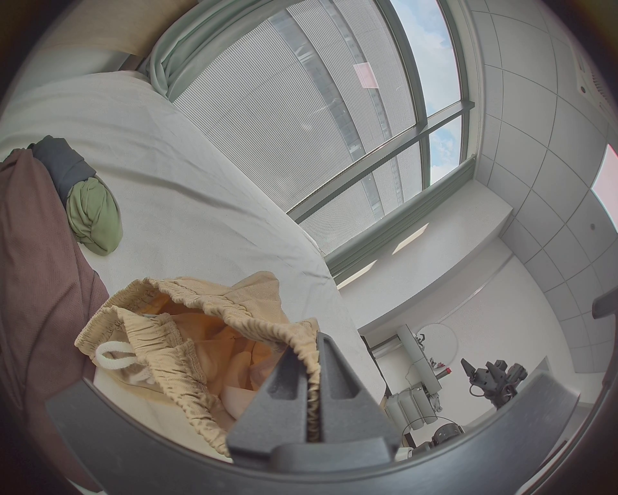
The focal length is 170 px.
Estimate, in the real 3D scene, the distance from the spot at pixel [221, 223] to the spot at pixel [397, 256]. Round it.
2.1 meters
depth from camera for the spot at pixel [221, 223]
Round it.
0.5 meters
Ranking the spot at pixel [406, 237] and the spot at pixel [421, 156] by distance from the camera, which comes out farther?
the spot at pixel [406, 237]
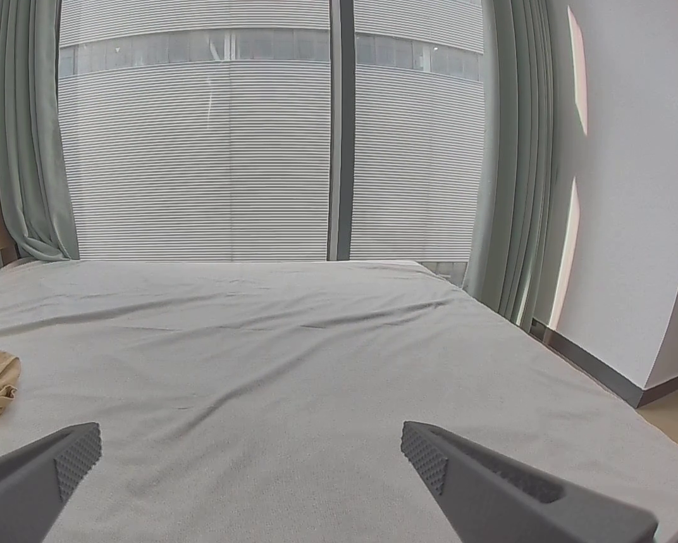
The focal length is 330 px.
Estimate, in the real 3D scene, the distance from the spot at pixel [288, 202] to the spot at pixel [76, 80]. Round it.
1.2 meters
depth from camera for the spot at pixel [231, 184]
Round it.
1.5 meters
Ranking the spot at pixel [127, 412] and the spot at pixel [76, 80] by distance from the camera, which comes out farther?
the spot at pixel [76, 80]
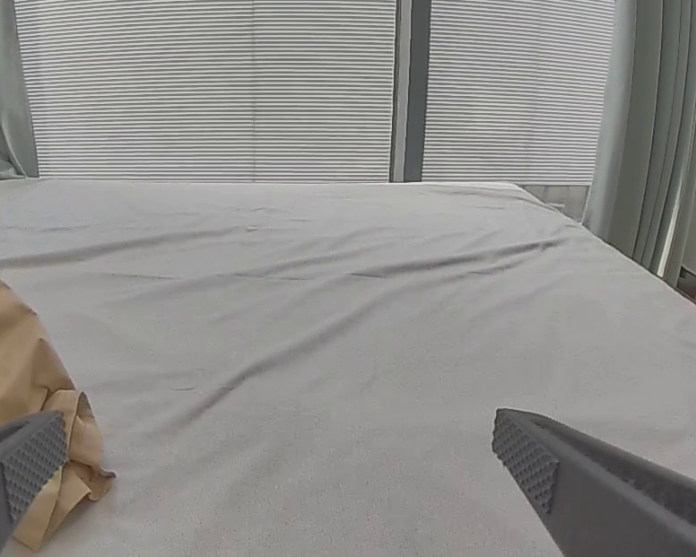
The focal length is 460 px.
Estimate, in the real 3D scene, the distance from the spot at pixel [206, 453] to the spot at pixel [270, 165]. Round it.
1.2 meters
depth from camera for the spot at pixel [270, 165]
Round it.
1.6 meters
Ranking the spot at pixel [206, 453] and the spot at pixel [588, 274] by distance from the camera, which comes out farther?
the spot at pixel [588, 274]
